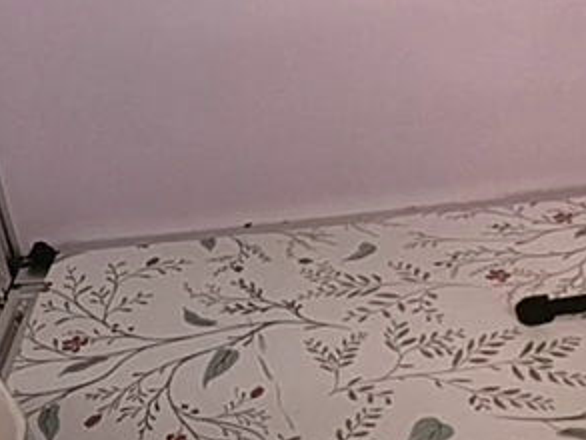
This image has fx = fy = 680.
Ranking the point at (383, 423) and the point at (125, 351) by distance from the camera, which comes out farther? Answer in a sentence.
The more distant is the point at (125, 351).

what is distance of the point at (51, 99) to the camera
Round it. Tell me briefly.
46 centimetres from the camera.

Next: the point at (241, 421) or the point at (395, 193), which is closer to the camera? Tell me briefly.
The point at (241, 421).

Estimate how far from the lens the point at (567, 199) is. Round it. Answer in a sentence.
The camera is 51 centimetres from the point at (567, 199).

What's the range from the camera to the point at (275, 13)? Round it. Tell me briefly.
45 centimetres.

